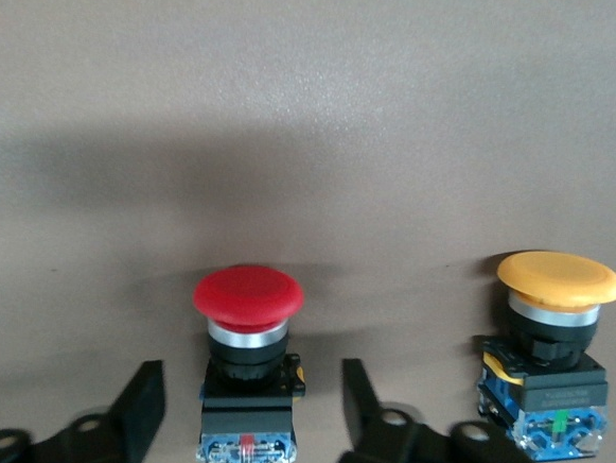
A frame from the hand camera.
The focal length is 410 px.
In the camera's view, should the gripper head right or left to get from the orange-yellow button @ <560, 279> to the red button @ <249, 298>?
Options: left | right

left

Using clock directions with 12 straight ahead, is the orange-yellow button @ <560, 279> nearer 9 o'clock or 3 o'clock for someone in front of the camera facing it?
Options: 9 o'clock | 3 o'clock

9 o'clock

